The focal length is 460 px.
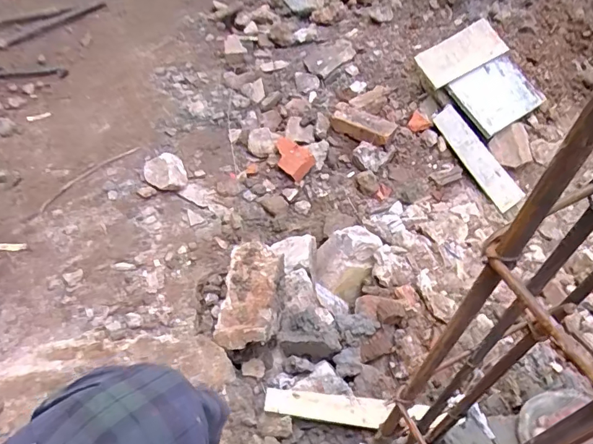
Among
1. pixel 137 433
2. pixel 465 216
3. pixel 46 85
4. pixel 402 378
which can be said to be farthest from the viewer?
pixel 46 85

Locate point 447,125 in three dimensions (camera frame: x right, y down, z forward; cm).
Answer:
(38.5, -24.6, 117.3)

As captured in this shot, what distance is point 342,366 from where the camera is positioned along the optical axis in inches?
32.05

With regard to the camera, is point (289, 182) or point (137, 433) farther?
point (289, 182)

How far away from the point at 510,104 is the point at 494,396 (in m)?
0.771

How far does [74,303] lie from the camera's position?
86.6 cm

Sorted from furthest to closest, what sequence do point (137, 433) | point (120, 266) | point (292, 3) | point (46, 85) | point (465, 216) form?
point (292, 3) → point (46, 85) → point (465, 216) → point (120, 266) → point (137, 433)

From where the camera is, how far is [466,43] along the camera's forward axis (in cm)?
119.8

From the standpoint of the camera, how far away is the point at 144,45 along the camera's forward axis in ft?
4.532

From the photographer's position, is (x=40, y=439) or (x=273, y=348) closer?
(x=40, y=439)

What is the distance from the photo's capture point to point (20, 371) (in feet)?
2.408

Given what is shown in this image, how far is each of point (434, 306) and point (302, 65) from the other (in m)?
0.807

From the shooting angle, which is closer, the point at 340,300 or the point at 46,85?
the point at 340,300

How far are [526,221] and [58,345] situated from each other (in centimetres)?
80.4

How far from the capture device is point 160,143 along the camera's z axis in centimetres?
119.2

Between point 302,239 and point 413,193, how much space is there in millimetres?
309

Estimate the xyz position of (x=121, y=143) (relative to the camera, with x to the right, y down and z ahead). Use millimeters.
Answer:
(-439, -196, 1156)

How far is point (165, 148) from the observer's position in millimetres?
1135

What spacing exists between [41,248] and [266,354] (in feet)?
1.632

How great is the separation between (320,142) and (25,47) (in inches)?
34.07

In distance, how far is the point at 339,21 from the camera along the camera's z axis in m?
1.507

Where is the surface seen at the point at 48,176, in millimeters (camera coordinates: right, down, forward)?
(-568, -104, 1058)

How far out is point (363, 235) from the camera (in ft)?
3.219
